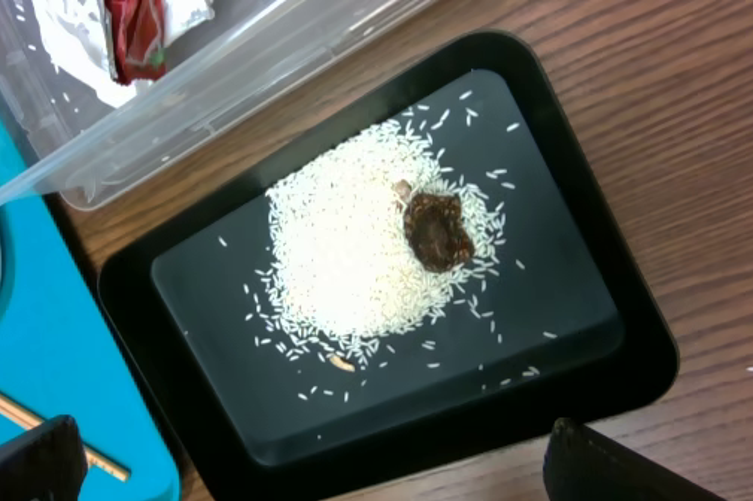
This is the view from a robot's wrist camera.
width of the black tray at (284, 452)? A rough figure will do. 28 cm.
